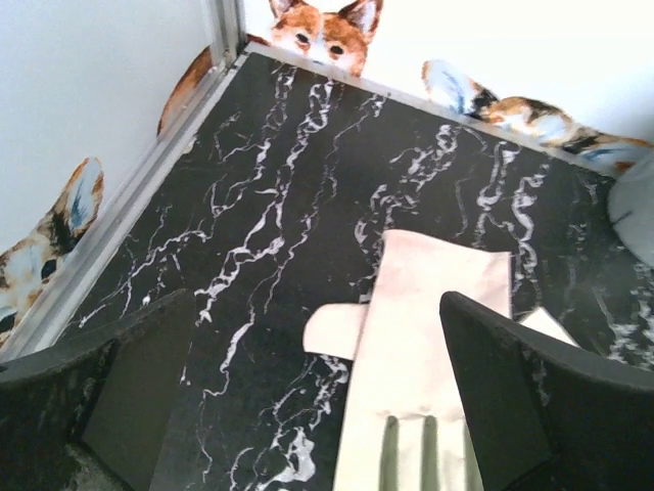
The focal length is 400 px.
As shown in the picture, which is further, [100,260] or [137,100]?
[137,100]

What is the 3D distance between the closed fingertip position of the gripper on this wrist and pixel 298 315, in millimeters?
232

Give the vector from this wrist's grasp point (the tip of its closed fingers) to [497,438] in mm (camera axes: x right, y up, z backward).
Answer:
(47, -31, 46)

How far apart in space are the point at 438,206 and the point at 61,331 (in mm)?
390

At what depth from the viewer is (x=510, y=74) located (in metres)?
0.46

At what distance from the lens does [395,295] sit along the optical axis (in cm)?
37.7

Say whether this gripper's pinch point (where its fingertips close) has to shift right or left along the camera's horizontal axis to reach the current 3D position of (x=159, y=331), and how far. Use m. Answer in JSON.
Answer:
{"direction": "left", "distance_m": 0.046}

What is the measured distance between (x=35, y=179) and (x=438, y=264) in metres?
0.38

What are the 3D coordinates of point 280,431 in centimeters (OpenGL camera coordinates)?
(-3.2, -15.2, -33.4)

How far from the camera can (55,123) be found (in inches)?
13.66

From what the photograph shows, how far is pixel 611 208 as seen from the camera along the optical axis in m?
0.45

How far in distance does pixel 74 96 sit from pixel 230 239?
7.42 inches

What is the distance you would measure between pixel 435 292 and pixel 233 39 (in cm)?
42.9

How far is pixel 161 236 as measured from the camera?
0.40 meters

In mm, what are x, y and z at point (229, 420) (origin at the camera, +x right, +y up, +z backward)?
(-75, -144, -334)

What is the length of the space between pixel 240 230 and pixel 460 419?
267mm

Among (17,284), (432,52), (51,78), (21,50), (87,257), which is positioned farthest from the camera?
(432,52)

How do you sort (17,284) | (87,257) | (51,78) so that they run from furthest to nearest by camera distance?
(87,257)
(17,284)
(51,78)

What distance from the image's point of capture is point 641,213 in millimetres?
407

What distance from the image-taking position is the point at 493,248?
1.383ft

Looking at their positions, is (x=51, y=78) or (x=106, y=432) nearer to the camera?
(x=106, y=432)

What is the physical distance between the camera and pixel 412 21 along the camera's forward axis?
45.2cm

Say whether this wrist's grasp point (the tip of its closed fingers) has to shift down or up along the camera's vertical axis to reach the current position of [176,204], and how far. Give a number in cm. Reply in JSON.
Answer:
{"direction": "up", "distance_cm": 6.6}

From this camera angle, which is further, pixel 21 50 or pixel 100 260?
pixel 100 260

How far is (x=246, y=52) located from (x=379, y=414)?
472 millimetres

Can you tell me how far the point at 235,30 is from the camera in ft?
1.75

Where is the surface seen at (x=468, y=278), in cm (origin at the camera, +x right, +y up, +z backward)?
(14.7, -2.9, -39.3)
